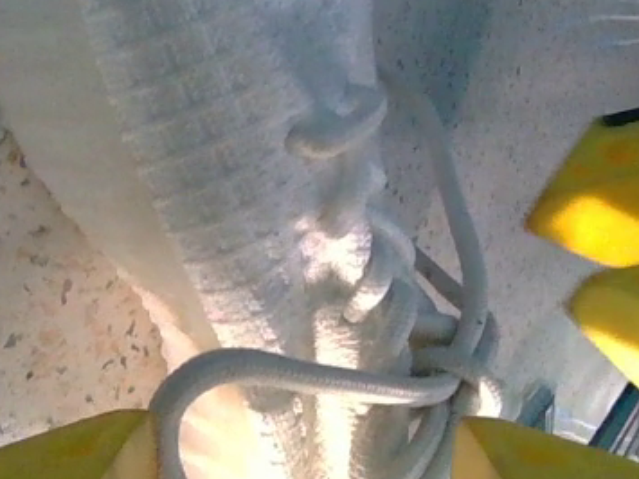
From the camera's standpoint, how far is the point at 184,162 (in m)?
0.11

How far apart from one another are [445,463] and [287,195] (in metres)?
0.06

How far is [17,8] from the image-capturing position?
0.10m

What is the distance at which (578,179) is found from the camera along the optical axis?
20.1 cm

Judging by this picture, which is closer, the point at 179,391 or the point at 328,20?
the point at 179,391

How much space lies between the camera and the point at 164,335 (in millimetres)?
149

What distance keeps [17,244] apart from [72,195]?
0.01m

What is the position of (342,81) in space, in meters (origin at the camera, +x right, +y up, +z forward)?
(0.005, 0.031, 0.139)

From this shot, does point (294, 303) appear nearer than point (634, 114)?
Yes

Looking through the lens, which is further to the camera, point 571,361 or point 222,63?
point 571,361

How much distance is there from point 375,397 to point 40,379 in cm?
6.6

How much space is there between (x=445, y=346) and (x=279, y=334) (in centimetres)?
3.6

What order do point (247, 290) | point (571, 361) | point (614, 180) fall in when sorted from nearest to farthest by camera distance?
point (247, 290) < point (614, 180) < point (571, 361)

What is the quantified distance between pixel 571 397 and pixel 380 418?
0.41 m

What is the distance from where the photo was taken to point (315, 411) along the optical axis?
0.14 m

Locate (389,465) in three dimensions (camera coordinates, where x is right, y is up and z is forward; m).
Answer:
(0.012, -0.040, 0.128)

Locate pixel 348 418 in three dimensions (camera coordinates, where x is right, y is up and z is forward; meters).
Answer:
(0.005, -0.033, 0.132)

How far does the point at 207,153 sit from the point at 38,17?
33 millimetres

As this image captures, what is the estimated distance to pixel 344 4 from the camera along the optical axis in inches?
5.62

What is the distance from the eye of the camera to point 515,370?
0.39m

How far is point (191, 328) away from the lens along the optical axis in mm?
129

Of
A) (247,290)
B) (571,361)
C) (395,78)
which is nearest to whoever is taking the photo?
(247,290)

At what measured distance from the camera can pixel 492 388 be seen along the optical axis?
5.34 inches
